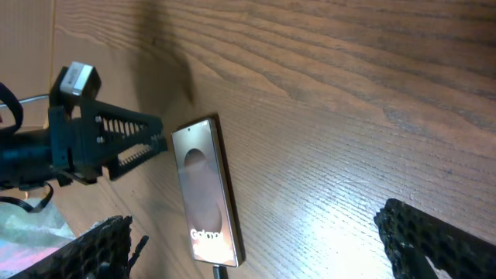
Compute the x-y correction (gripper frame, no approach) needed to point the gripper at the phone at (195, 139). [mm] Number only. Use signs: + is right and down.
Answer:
[-58, 49]
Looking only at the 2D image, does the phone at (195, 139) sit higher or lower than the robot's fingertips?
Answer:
higher
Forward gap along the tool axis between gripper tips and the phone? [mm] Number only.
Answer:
189
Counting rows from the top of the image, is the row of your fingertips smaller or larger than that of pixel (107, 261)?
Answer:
smaller
